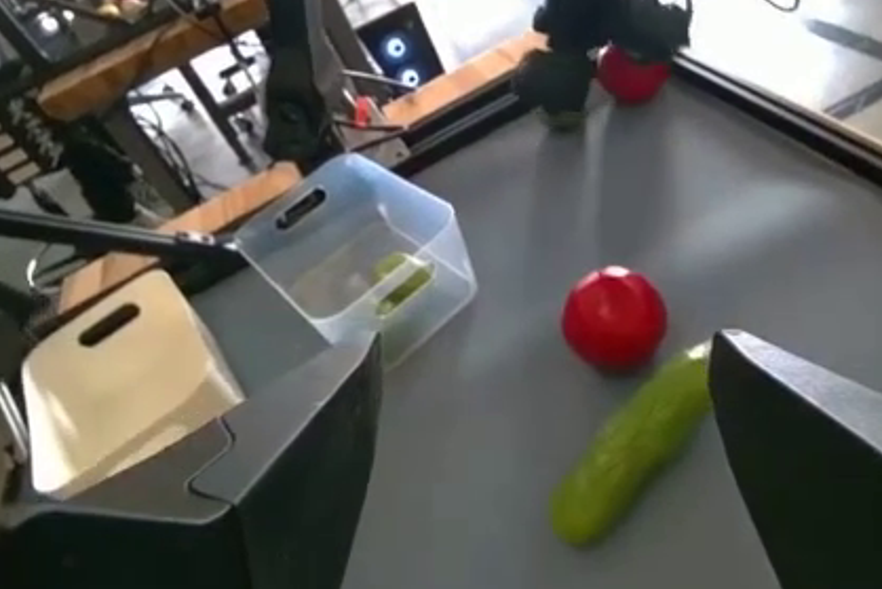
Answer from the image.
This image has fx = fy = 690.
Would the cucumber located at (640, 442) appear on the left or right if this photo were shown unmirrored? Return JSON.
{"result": "right"}
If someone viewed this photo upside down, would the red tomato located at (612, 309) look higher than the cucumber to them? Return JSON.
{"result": "no"}
